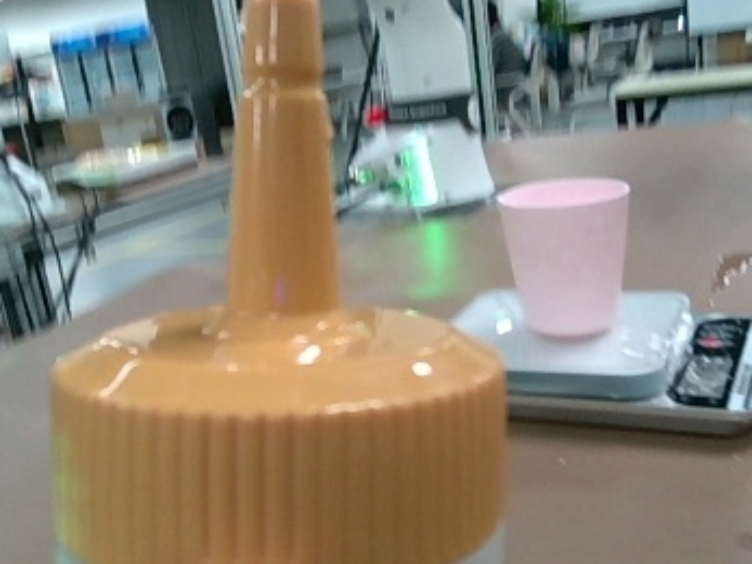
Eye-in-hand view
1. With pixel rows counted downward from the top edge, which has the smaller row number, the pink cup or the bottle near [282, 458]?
the pink cup
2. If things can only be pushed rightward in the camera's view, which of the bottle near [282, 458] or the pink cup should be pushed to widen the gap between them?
the pink cup
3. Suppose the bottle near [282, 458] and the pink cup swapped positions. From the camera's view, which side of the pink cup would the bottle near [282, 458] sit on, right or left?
right
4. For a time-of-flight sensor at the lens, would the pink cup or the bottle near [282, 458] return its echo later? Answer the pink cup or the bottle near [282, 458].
the pink cup
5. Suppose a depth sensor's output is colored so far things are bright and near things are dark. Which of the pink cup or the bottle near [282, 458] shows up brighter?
the pink cup
